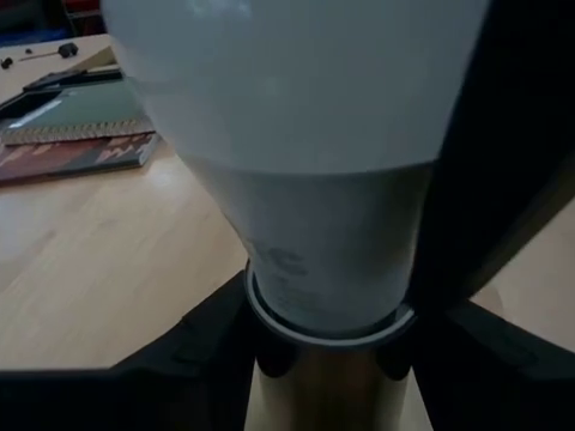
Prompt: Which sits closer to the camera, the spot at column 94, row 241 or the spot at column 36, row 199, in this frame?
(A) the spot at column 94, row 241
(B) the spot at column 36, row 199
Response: A

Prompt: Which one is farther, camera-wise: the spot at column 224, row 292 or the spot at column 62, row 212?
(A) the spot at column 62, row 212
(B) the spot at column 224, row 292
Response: A

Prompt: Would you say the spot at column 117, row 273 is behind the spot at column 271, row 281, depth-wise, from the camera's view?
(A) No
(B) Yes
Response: B

